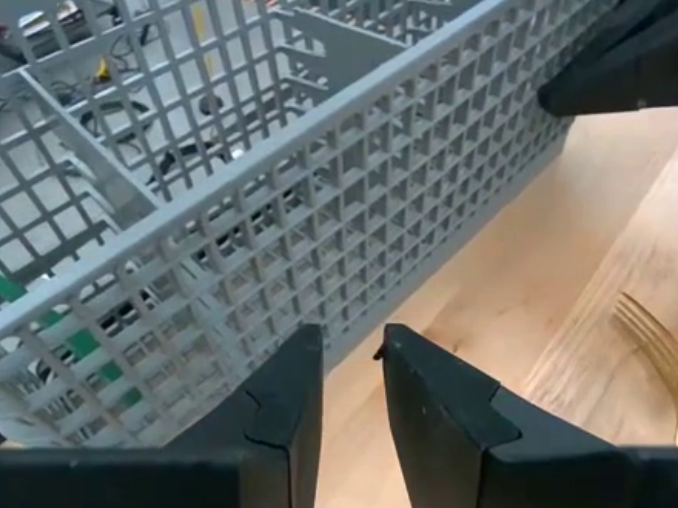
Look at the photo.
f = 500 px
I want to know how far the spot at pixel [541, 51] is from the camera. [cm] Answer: Approx. 21.1 cm.
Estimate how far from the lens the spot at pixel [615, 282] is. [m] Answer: Approx. 0.245 m.
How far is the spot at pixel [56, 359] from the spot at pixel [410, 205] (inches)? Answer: Approx. 5.4 in.
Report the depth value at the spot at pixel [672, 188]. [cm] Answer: Approx. 28.4 cm.
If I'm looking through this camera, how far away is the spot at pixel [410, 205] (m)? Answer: Approx. 0.202 m.
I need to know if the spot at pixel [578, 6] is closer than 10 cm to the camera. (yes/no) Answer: No.
